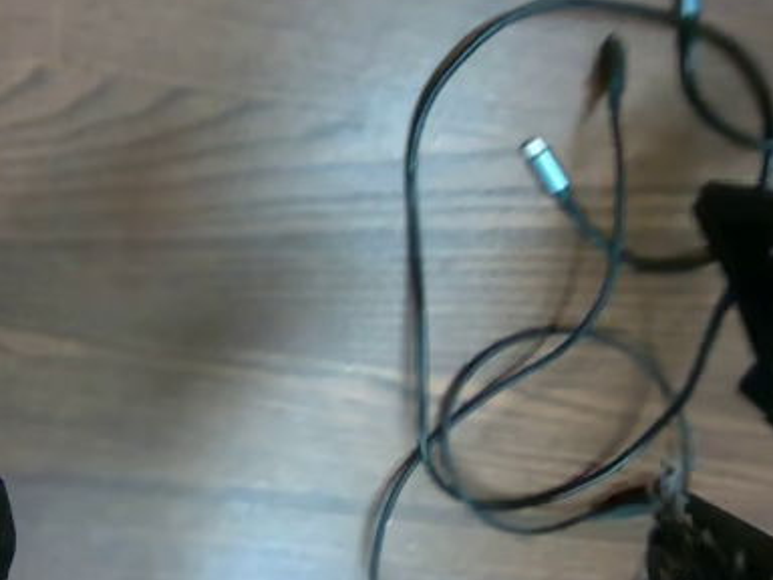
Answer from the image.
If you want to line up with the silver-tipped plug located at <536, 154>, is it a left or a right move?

Right

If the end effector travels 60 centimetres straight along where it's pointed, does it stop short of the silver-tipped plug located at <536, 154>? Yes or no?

No

